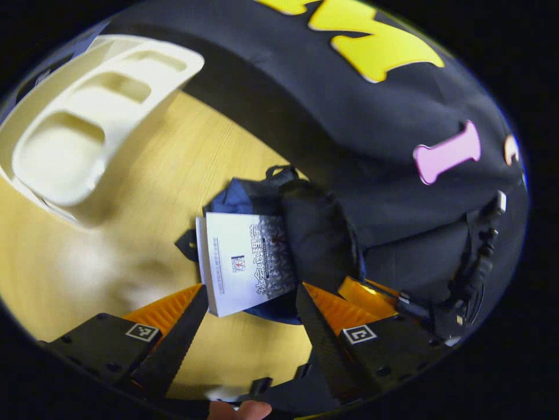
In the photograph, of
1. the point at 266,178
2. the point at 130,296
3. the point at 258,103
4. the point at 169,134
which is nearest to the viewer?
the point at 130,296

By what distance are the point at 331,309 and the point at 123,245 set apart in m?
0.274

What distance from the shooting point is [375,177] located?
50.9 cm

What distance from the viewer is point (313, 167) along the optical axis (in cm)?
52.9

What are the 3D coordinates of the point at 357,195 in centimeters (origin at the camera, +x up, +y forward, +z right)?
(5.9, 60.8, 27.5)

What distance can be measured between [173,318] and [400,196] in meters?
0.696

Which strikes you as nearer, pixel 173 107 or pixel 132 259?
pixel 132 259

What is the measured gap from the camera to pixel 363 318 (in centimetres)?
8.3

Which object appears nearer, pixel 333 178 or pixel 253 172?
pixel 253 172

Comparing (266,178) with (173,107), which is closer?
(173,107)

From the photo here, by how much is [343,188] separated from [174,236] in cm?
53.3

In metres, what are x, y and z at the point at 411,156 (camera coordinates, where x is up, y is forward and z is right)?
(0.163, 0.382, 0.362)

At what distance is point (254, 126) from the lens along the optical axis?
40.9cm

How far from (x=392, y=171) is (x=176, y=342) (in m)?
0.597

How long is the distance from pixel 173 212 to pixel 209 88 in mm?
311

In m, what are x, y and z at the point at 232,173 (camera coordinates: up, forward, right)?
(0.086, 0.365, -0.096)

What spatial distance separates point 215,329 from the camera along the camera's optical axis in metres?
0.280

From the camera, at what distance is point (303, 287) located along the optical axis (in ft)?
0.453

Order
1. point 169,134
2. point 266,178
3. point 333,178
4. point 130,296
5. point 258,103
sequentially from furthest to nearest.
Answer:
point 333,178 > point 266,178 > point 258,103 > point 169,134 > point 130,296

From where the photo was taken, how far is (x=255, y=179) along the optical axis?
0.413 metres

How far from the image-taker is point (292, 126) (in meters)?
0.398

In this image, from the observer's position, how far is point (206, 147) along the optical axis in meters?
0.326

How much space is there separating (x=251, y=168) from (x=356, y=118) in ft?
0.917
